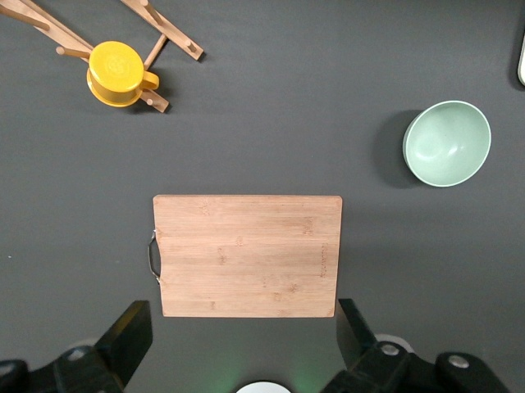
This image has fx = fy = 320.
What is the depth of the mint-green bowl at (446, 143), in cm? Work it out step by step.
Actual size ≈ 13.6 cm
Edge pixels: (447, 101), (447, 187)
Size in pixels = 187 - 101 = 86 px
Distance = focal length × actual size / size in pixels = 320 × 13.6 / 86 = 50.6 cm
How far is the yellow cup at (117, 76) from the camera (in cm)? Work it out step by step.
Actual size ≈ 8.9 cm
Edge pixels: (93, 48), (137, 99)
Size in pixels = √((137 - 93)² + (99 - 48)²) = 67 px
Distance = focal length × actual size / size in pixels = 320 × 8.9 / 67 = 42.5 cm
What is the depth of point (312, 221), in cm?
56.4
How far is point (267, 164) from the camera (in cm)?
55.3
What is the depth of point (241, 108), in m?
0.530
